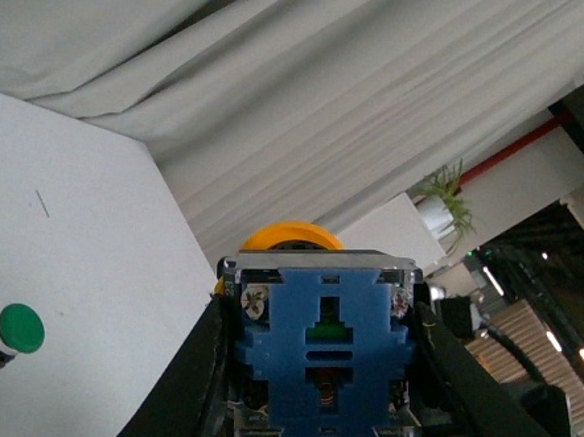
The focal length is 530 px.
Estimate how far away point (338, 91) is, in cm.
94.9
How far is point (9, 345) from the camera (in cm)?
35.5
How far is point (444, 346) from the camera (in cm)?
8.4
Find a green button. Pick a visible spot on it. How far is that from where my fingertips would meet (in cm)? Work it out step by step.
Where the fingertips would meet: at (309, 300), depth ≈ 10.2 cm
Green button: at (20, 328), depth ≈ 36.4 cm
Ahead = object depth - fingertip depth = 36.4 - 10.2 = 26.2 cm
Right of the fingertips ≈ -17.7 cm
Down from the fingertips ≈ 7.5 cm
Total distance = sqrt(ahead^2 + right^2 + down^2) = sqrt(26.2^2 + (-17.7)^2 + 7.5^2) = 32.5 cm
